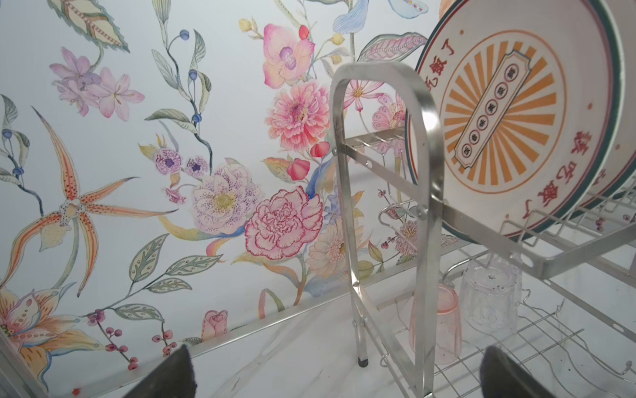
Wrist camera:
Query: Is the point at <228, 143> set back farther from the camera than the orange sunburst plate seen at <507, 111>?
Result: Yes
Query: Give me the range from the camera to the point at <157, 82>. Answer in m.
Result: I'd estimate 0.426 m.
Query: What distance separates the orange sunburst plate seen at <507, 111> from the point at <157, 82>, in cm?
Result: ~43.4 cm
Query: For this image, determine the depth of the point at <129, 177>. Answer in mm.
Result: Depth: 452 mm.
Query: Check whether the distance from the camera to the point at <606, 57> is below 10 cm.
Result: No
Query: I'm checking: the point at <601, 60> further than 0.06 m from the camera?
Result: Yes
